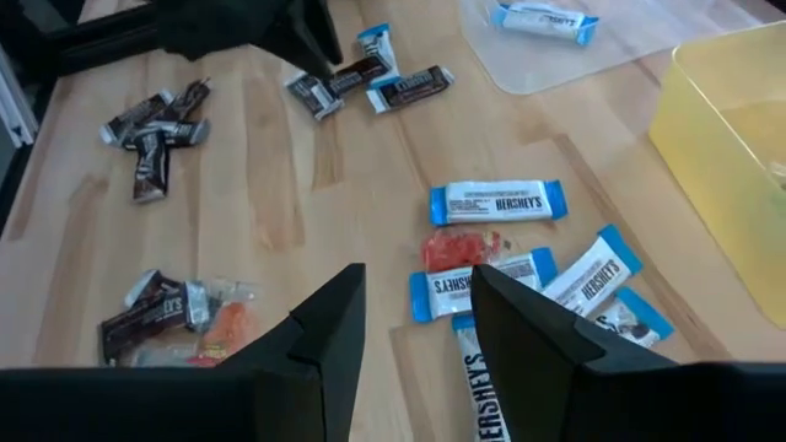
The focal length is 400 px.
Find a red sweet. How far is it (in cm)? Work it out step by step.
Location: (461, 249)
Endpoints: (421, 251), (499, 251)
Apparent size = 499 − 421 = 78 px
True size ≈ 5.0 cm
Distance from the camera = focal length × true size / apparent size = 400 × 5.0 / 78 = 25.6 cm
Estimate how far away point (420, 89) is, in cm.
35.4
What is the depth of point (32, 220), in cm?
35.8
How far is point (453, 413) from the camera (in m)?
0.225
